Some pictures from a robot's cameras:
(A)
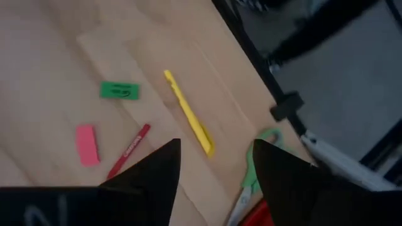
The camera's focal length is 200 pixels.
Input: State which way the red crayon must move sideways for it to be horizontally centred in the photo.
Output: Right.
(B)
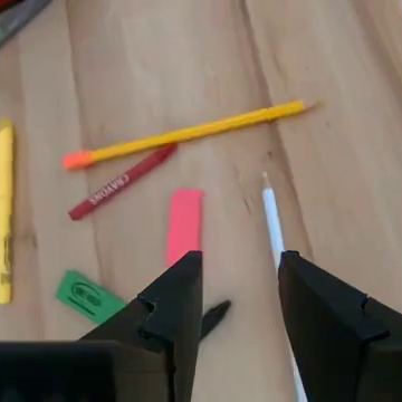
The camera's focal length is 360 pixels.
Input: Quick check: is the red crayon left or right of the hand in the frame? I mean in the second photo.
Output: Left.
